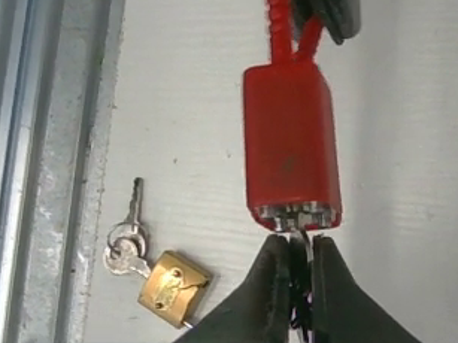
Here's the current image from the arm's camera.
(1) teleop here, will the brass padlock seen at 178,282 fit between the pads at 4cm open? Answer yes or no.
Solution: yes
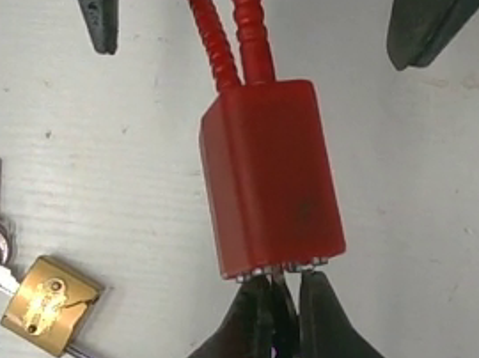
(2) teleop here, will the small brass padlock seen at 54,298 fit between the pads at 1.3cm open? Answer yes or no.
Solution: no
